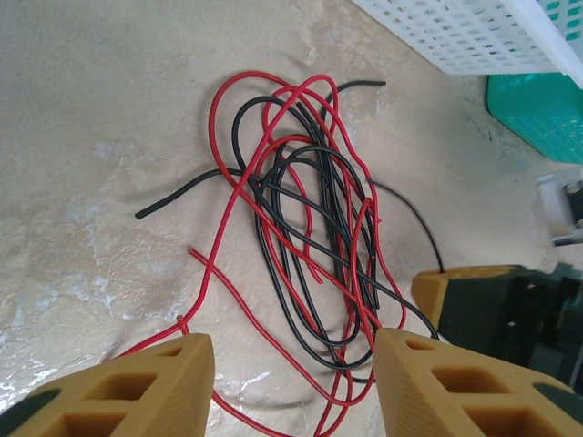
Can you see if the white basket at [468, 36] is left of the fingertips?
no
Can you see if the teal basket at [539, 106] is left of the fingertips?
no
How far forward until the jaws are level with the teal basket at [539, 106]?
27 centimeters
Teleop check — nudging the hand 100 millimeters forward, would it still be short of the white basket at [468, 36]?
yes
